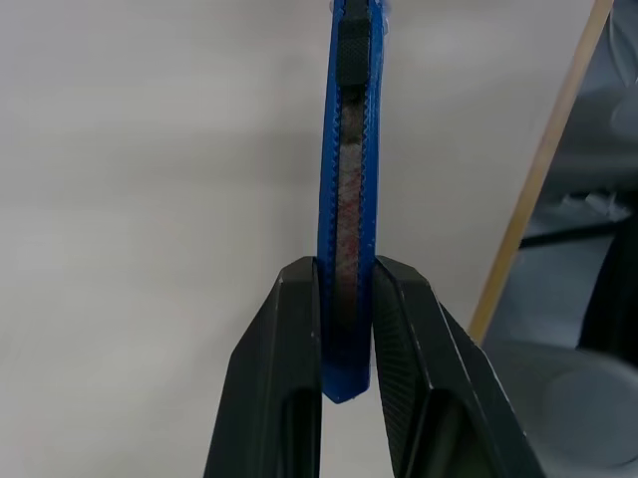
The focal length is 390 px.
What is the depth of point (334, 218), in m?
0.09
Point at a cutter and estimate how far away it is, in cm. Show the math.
Position in the image: (348, 179)
Edges: (319, 199), (377, 202)
Span in the image = sqrt((377 - 319)^2 + (202 - 199)^2) = 58 px
Physical span ≈ 1.3 cm
Depth = focal length * physical span / span in the image = 390 * 1.3 / 58 = 8.7 cm
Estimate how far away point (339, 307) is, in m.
0.09
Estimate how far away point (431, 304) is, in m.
0.07
